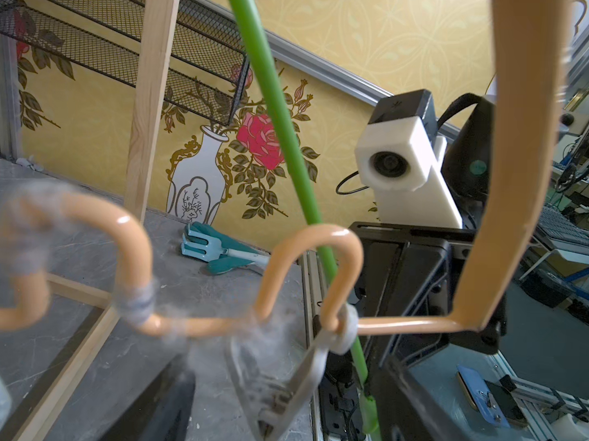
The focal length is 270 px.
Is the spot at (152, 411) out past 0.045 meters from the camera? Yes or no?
Yes
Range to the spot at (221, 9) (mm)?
The depth is 467 millimeters.
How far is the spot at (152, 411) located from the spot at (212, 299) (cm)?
approx 46.6 centimeters
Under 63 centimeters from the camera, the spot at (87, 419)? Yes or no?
Yes
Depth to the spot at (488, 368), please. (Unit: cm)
The camera is 71.2 centimeters from the spot at (488, 368).
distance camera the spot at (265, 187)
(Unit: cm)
That's 67.6 centimeters.
